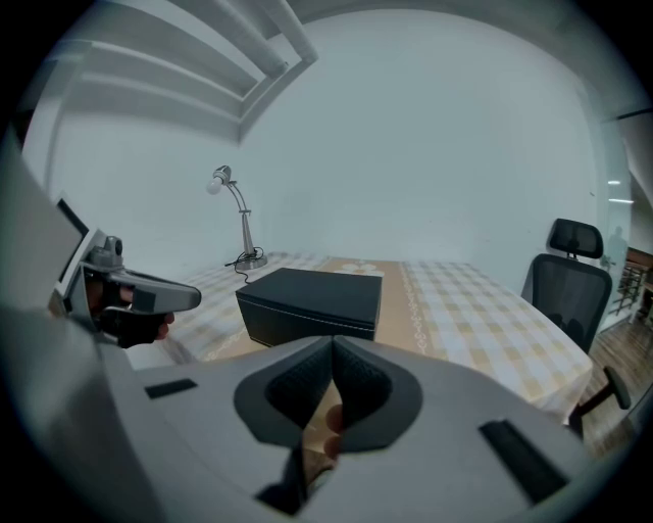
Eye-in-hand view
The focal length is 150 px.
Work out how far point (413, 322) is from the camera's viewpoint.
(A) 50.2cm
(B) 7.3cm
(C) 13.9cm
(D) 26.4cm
D
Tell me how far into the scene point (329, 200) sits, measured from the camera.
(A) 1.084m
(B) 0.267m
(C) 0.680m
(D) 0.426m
C
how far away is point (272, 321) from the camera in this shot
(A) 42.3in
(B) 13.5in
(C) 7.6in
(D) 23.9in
C
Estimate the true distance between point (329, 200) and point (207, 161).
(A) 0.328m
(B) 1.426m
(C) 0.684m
C
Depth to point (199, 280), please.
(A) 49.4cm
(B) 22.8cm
A
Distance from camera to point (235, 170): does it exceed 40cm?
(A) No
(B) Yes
B
